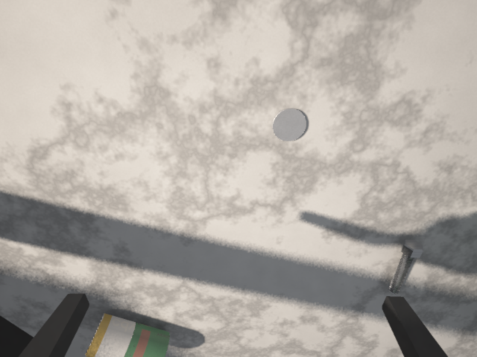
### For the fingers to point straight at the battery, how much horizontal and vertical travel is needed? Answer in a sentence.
You'd go 92 mm left and 144 mm down.

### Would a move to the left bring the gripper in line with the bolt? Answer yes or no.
No

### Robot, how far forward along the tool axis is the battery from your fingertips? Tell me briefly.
Around 64 mm to go.

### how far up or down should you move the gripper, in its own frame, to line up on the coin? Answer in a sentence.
That's 32 mm up, gripper frame.

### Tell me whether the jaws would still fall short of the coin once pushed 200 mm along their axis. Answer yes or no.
No

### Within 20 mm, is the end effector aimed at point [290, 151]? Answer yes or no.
No

